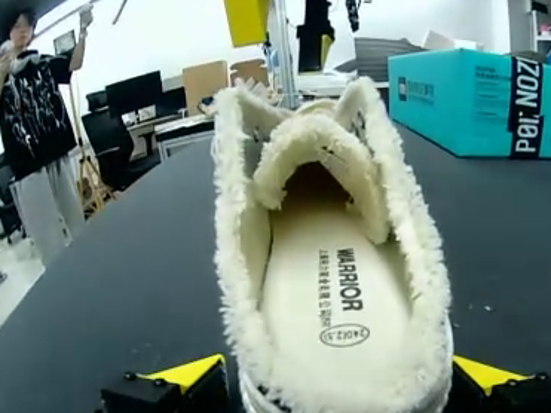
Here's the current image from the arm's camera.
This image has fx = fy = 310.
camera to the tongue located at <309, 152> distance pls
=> About 0.124 m
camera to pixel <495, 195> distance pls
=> About 0.245 m
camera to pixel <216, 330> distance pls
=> About 0.150 m
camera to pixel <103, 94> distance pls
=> About 2.371 m
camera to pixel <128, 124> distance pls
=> About 2.806 m
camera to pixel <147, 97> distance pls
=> About 2.864 m
